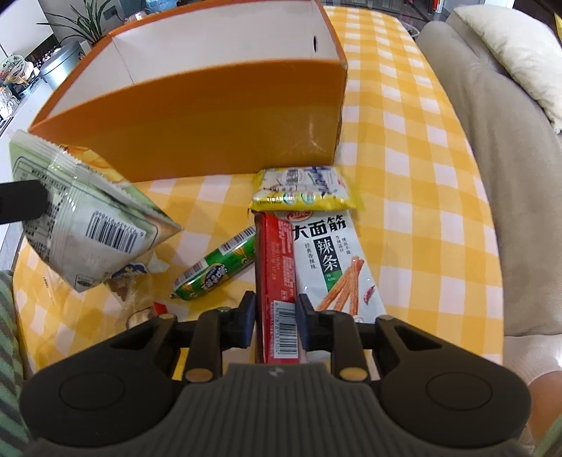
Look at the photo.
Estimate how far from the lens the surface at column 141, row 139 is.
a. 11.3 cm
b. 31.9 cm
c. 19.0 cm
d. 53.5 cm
c.
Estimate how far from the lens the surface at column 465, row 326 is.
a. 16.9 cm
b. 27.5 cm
a.
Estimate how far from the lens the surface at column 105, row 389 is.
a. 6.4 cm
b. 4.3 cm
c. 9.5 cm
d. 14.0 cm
b.
